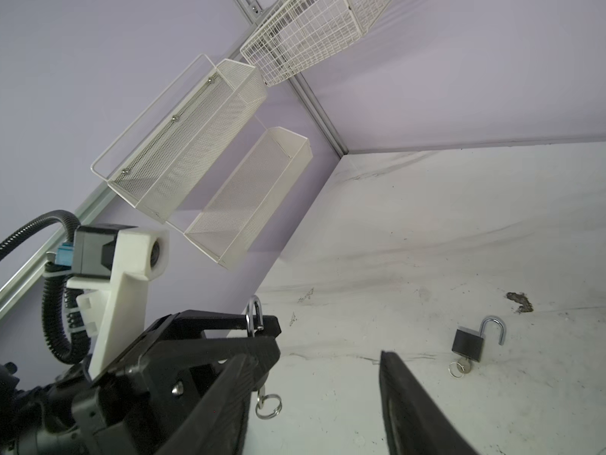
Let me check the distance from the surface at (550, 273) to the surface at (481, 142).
roughly 11.7 in
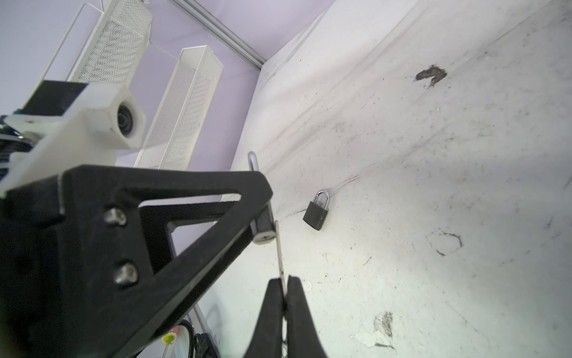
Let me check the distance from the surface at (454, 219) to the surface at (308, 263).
roughly 6.8 in
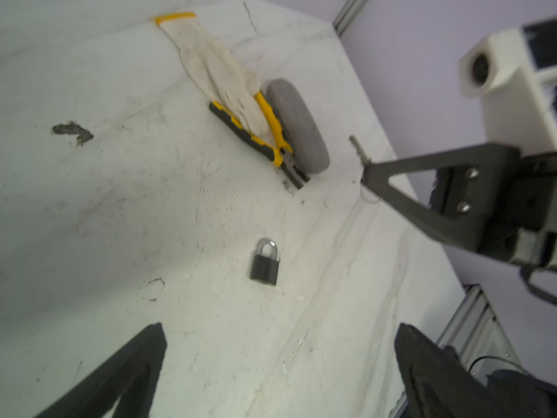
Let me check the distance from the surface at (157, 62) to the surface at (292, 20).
roughly 13.9 in
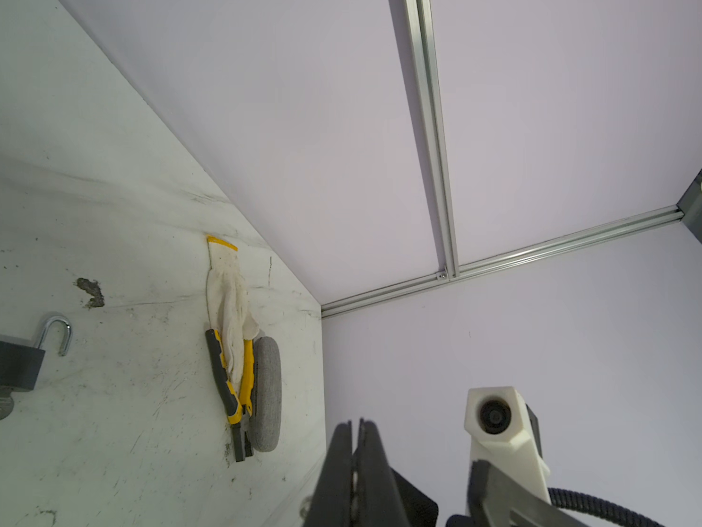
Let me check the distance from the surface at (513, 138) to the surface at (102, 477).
roughly 27.5 in
